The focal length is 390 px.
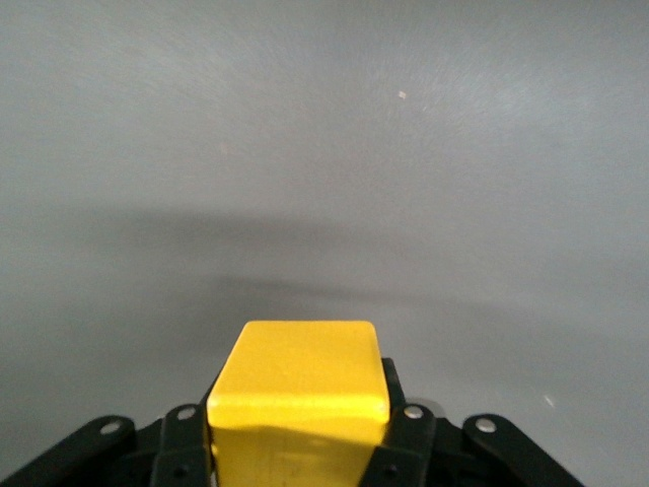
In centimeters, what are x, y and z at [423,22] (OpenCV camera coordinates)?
(6.2, -14.4, 25.2)

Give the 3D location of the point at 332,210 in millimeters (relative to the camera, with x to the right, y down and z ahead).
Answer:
(4, -25, 284)

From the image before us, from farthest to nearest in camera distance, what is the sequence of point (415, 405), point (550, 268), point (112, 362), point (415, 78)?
point (112, 362) → point (550, 268) → point (415, 78) → point (415, 405)

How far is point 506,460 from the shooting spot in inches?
3.67

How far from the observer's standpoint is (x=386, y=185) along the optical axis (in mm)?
278

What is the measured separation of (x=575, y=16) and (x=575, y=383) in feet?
0.861

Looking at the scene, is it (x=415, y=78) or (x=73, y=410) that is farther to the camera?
(x=73, y=410)

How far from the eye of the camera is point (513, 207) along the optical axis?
0.906ft

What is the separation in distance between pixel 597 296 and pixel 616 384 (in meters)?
0.076

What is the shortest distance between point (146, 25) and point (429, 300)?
0.277 meters

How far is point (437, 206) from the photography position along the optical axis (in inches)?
10.99

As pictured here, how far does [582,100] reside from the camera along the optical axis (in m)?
0.257

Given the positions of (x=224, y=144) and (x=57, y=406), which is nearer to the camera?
(x=224, y=144)

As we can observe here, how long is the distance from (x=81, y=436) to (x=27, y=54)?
11.24 inches

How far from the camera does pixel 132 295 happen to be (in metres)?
0.309

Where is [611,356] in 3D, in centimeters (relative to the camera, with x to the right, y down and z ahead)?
(21.9, 8.6, 29.8)

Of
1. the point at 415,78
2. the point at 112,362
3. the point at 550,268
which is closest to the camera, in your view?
the point at 415,78

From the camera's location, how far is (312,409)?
0.339 feet

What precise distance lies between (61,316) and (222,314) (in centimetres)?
13.5

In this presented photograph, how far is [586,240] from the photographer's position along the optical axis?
279mm

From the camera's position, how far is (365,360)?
0.395ft

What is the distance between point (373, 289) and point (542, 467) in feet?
0.679

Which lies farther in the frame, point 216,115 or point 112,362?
point 112,362
